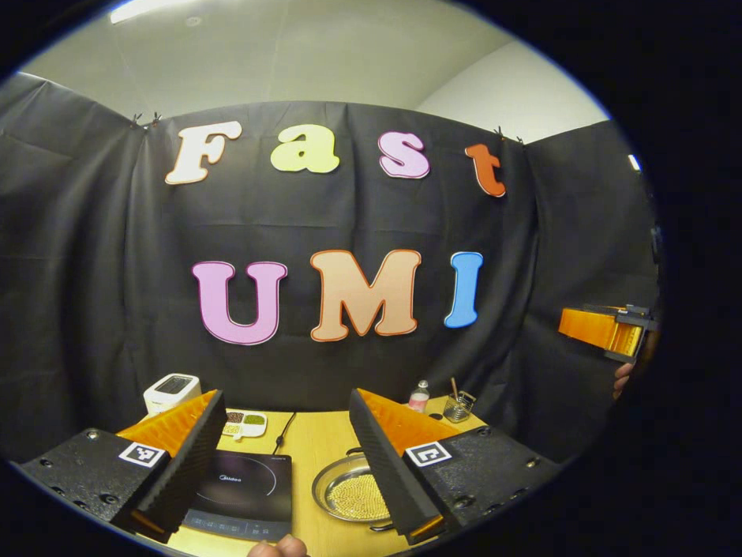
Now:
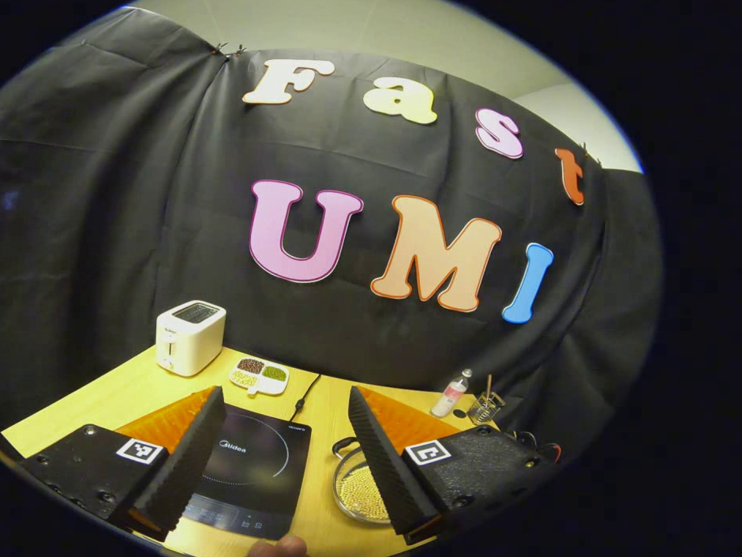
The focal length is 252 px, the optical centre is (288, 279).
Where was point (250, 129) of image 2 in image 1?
[178, 213]
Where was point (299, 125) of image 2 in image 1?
[218, 201]
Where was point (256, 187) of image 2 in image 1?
[196, 270]
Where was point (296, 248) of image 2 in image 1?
[242, 316]
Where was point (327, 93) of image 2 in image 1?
[238, 160]
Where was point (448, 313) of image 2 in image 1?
[391, 338]
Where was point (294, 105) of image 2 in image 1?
[211, 180]
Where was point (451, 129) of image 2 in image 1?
[355, 169]
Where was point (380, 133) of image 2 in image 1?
[290, 194]
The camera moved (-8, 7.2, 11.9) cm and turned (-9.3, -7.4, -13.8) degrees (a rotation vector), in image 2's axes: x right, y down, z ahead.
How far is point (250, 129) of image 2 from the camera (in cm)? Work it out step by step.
In image 1: (178, 213)
Lens distortion: too large to triangulate
Depth: about 66.0 cm
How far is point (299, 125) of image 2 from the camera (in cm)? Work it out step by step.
In image 1: (218, 201)
Lens distortion: too large to triangulate
Depth: about 62.5 cm
